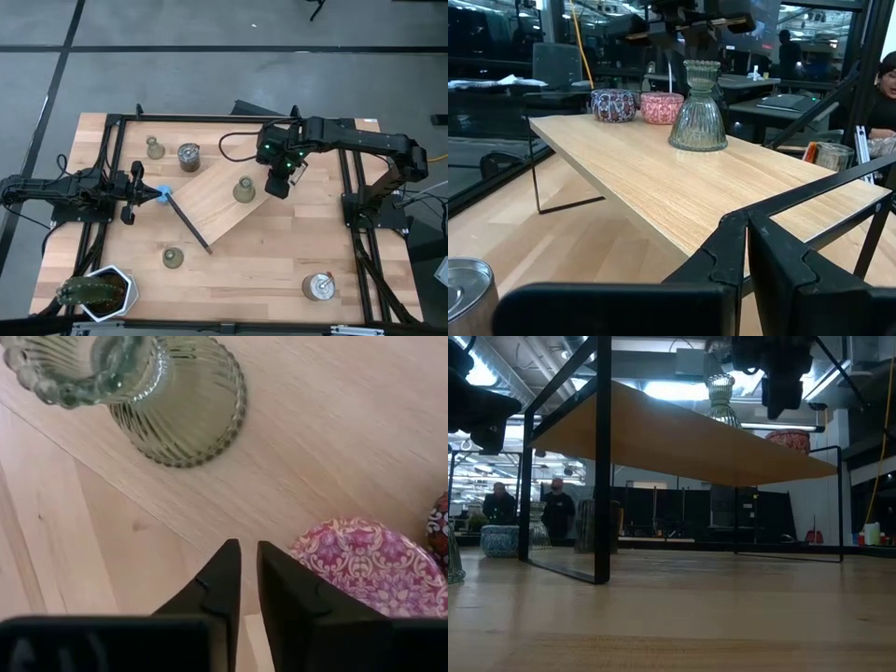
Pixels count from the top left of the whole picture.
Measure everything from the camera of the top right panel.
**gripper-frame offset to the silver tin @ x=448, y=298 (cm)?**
Left: 18.5 centimetres, down: 9.0 centimetres, forward: 5.8 centimetres.

